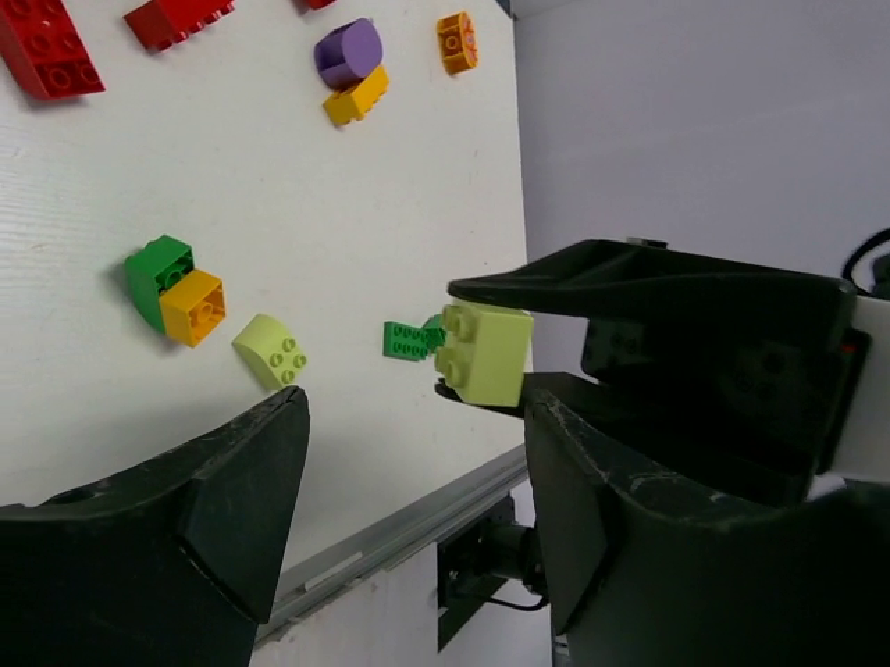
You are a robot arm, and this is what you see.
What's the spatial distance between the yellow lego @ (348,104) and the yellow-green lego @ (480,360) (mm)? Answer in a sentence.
The yellow lego @ (348,104) and the yellow-green lego @ (480,360) sit about 352 mm from each other.
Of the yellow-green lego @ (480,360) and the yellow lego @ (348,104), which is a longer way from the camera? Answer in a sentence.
Between the yellow-green lego @ (480,360) and the yellow lego @ (348,104), the object deeper in the scene is the yellow lego.
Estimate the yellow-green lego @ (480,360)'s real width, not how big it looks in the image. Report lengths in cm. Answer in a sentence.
To grasp the yellow-green lego @ (480,360), the gripper must open about 2.9 cm.
